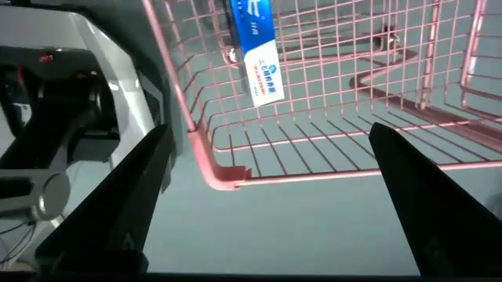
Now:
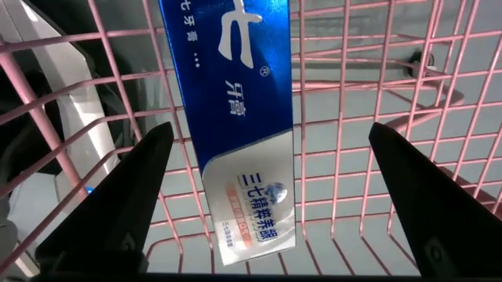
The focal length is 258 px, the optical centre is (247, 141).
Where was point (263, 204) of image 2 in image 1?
[268, 73]
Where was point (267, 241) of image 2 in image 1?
[271, 93]
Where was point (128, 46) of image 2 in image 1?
[153, 49]
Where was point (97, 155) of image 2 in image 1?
[141, 132]
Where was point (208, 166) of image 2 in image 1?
[247, 54]
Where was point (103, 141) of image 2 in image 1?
[146, 121]
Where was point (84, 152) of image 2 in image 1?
[132, 131]
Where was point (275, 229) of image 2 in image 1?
[274, 87]
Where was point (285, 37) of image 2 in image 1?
[267, 5]
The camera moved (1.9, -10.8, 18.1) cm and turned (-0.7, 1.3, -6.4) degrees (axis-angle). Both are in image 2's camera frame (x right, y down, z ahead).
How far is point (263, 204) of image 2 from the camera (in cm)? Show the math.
In image 1: (268, 73)
Lens distortion: small
With the camera's turn undone = (268, 73) rotated by (0.7, -1.3, 6.4) degrees = (270, 72)
Disparity in y = 72 - 204 = -132 px
Pixels from centre = 72 - 141 = -69 px
Depth = (focal length * move down - pixels from centre * move ahead) / disparity = (258 * (-10.8) - (-69) * 18.1) / (-132) = (-2786.4 - (-1248.9)) / (-132) = -1537.5 / (-132) = 11.6 cm
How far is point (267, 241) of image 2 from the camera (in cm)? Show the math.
In image 1: (271, 93)
Lens distortion: small
With the camera's turn undone = (271, 93) rotated by (0.7, -1.3, 6.4) degrees = (271, 92)
Disparity in y = 92 - 241 = -149 px
Pixels from centre = 92 - 141 = -49 px
Depth = (focal length * move down - pixels from centre * move ahead) / disparity = (258 * (-10.8) - (-49) * 18.1) / (-149) = (-2786.4 - (-886.9)) / (-149) = -1899.5 / (-149) = 12.7 cm
